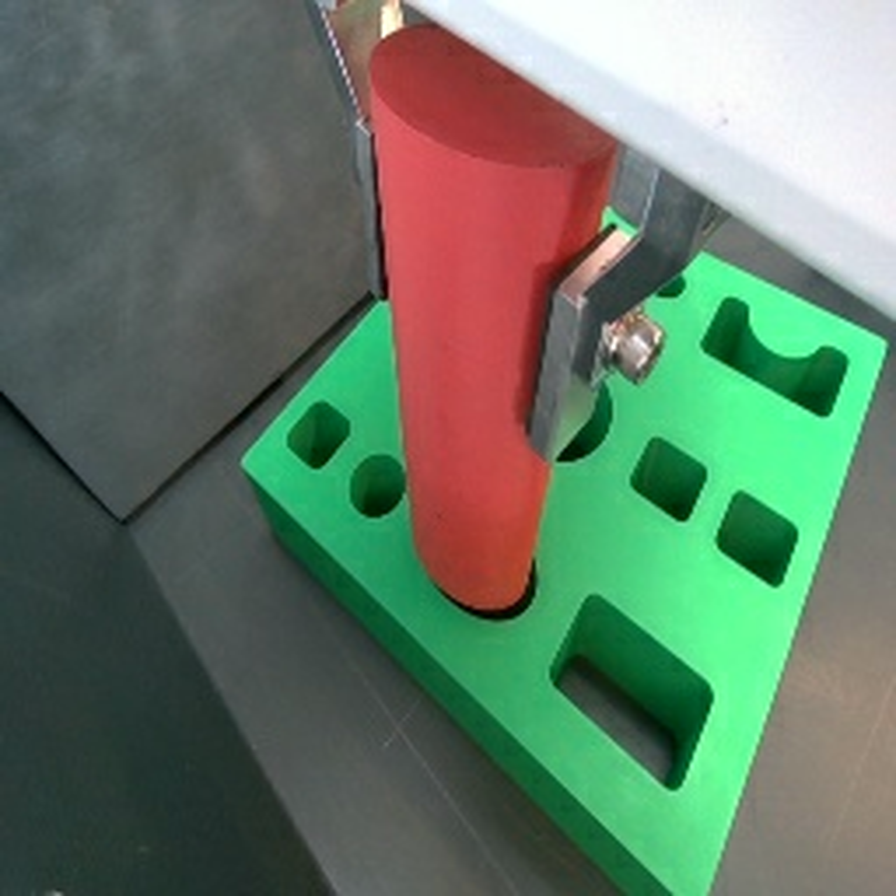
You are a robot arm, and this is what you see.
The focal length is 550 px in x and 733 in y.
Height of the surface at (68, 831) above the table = 10.4 cm
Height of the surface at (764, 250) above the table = 0.0 cm
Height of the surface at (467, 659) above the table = 4.9 cm
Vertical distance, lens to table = 25.5 cm
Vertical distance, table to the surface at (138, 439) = 2.3 cm
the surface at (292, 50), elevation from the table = 10.0 cm
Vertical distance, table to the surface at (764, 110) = 22.0 cm
